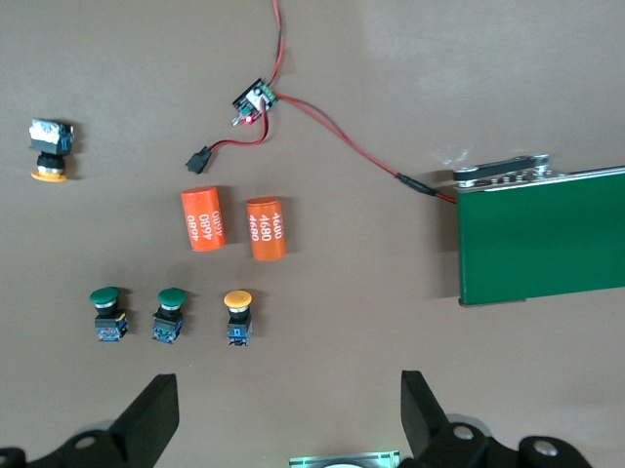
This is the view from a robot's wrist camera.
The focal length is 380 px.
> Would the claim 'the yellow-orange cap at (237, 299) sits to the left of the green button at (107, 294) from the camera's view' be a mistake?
yes
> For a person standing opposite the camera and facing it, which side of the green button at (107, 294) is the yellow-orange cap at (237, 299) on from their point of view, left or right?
left
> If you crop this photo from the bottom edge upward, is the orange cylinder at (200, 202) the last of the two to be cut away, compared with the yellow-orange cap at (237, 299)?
yes
